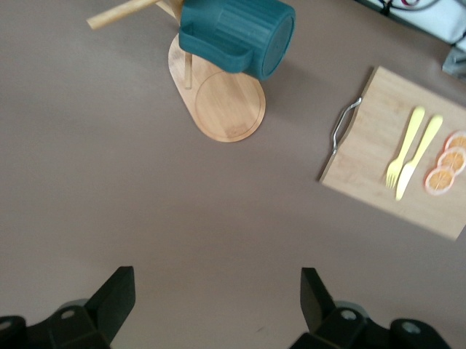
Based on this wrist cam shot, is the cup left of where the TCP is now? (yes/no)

No.

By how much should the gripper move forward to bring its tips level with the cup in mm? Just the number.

118

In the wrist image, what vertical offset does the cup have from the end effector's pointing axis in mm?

187 up

